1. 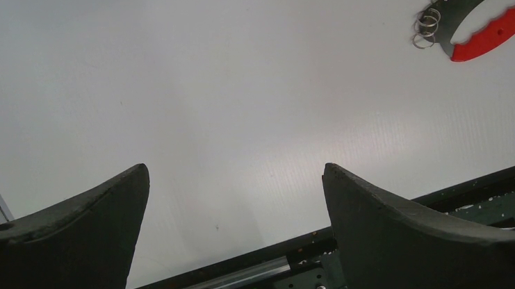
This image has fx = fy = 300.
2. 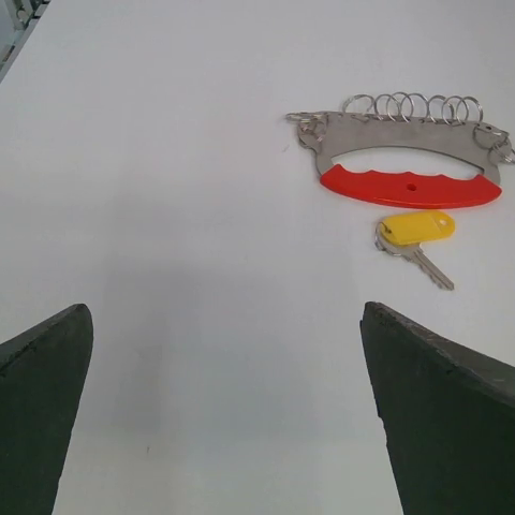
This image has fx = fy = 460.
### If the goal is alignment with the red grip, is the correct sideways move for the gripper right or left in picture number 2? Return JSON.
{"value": "right"}

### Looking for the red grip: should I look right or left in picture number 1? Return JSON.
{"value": "right"}

